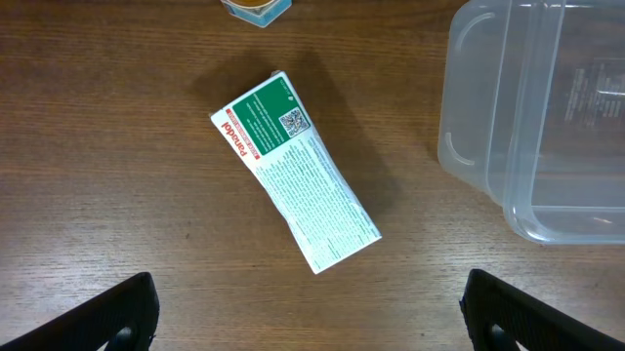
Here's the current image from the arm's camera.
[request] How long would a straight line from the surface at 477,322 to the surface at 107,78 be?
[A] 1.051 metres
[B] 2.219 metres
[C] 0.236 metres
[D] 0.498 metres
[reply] [C] 0.236 metres
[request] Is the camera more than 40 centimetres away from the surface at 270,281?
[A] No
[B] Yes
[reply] [A] No
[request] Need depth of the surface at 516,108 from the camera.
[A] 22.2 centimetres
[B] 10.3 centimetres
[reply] [A] 22.2 centimetres
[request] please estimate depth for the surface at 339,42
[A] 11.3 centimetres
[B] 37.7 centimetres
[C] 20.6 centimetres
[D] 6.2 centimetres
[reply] [C] 20.6 centimetres
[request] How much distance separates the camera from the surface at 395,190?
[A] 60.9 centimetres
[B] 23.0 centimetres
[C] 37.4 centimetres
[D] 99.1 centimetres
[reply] [B] 23.0 centimetres
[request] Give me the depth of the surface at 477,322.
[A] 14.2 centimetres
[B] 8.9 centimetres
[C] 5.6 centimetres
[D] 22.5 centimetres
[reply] [B] 8.9 centimetres
